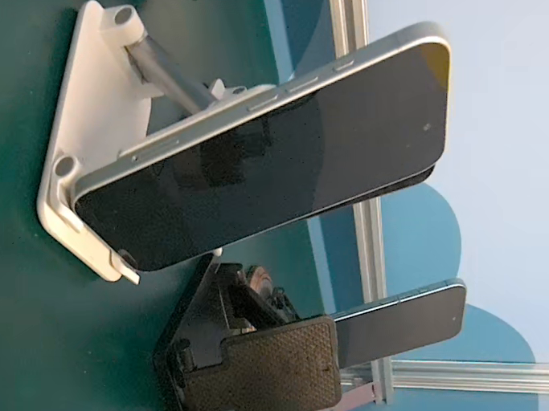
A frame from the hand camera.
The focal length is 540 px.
> how far between the empty black phone stand at (258, 364) and the surface at (205, 264)
Give it in inches. Round it. Answer in JSON.
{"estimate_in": 4}
> Which one is more in the foreground, the surface at (153, 95) or the surface at (205, 264)? Answer in JSON.
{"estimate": "surface at (153, 95)"}
> Could you check which is nearer to the camera, the surface at (510, 6) or the empty black phone stand at (258, 364)? Answer in JSON.
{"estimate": "empty black phone stand at (258, 364)"}
> Estimate depth: the surface at (170, 203). Give it in inches. Round it. Answer in JSON.
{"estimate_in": 9}
> does the surface at (43, 89) exceed 4 inches in distance from the camera
Answer in JSON.
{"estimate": true}
